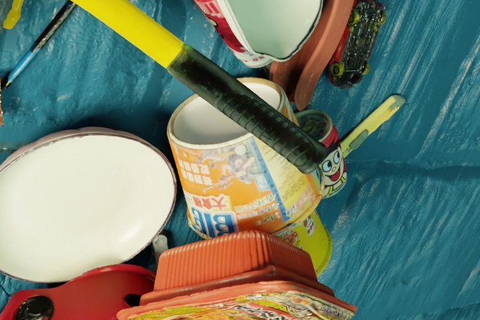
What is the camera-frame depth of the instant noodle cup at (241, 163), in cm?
62.9
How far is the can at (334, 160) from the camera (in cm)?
74.1
